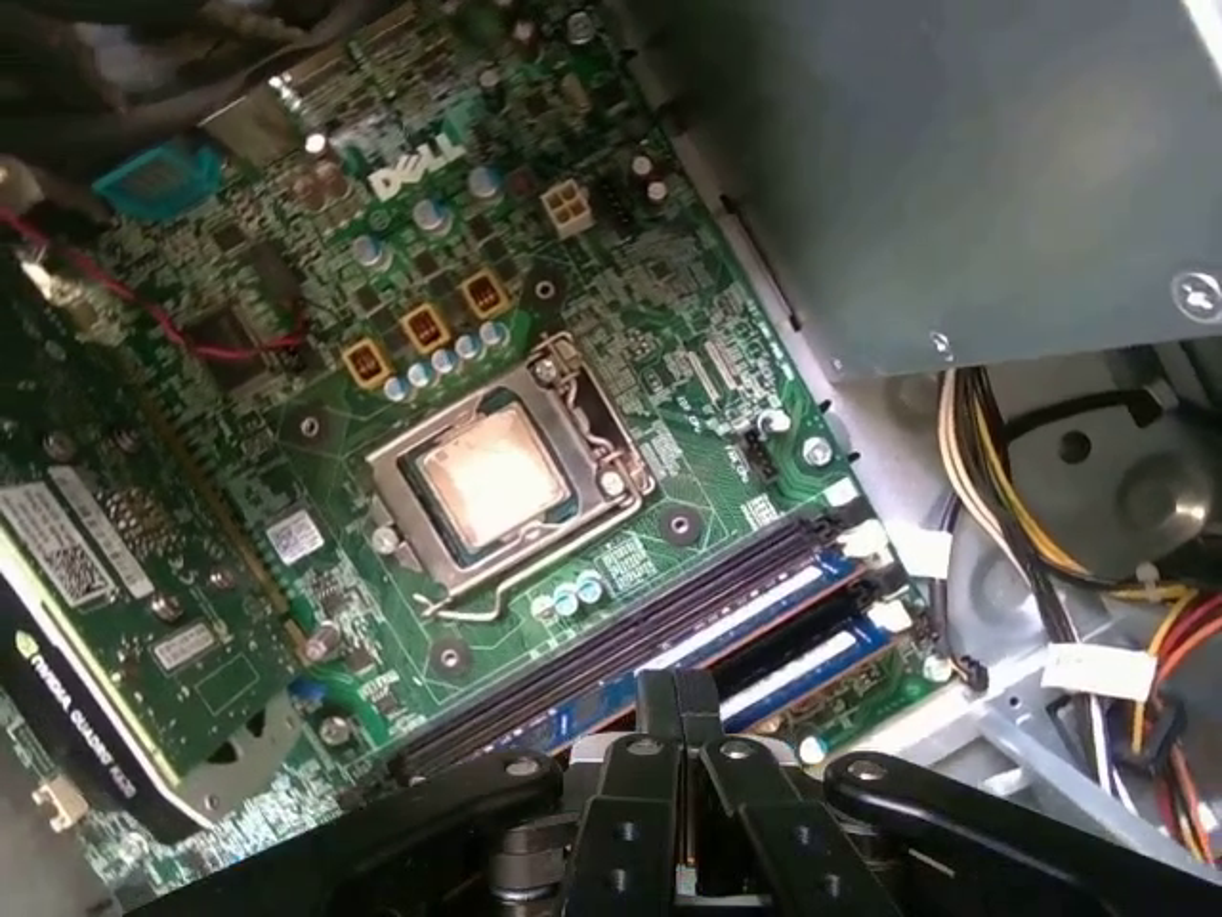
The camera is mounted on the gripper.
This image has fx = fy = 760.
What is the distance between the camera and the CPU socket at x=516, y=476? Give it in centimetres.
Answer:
The depth is 20.5 centimetres.
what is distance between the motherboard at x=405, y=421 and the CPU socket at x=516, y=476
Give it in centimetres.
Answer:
~3.4 centimetres
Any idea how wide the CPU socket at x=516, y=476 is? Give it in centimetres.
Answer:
roughly 6.7 centimetres
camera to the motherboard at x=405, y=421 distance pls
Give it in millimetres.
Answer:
It's about 207 millimetres away.
